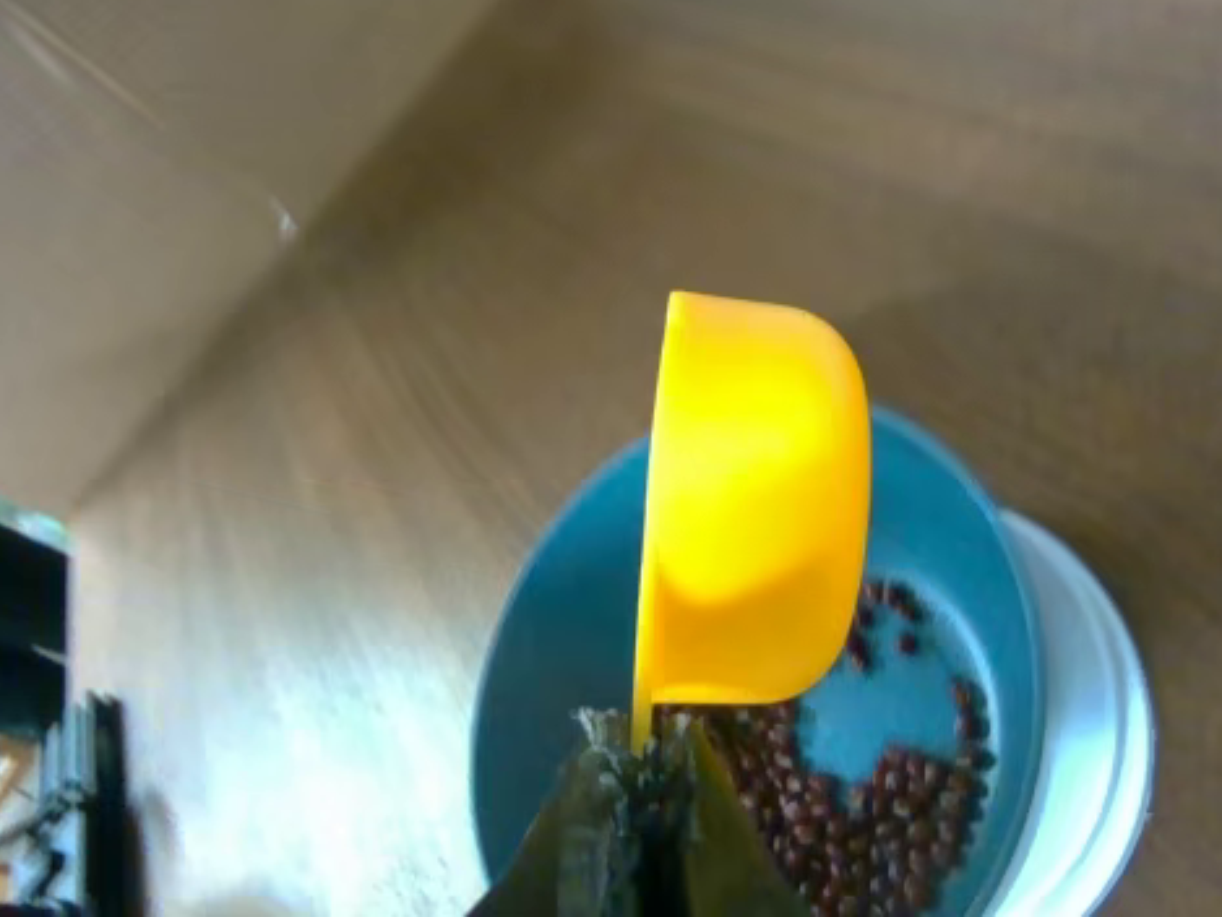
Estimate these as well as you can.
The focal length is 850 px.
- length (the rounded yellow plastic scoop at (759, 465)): 5.4 centimeters
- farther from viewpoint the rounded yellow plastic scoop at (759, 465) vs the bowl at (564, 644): The bowl
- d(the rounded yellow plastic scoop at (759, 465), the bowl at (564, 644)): 19.0 centimeters
